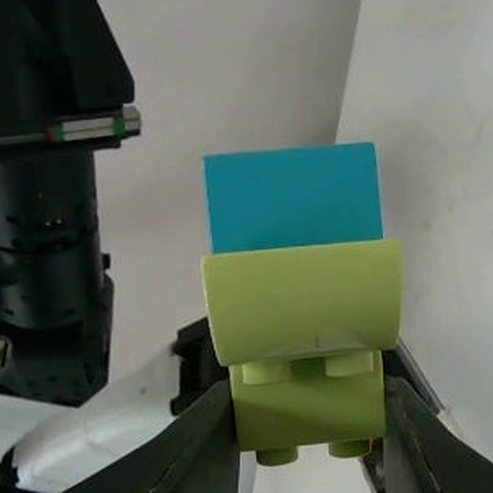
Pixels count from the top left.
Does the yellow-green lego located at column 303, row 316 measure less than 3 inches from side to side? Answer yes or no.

yes

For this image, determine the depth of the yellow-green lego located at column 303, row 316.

Maybe 4.6 inches.

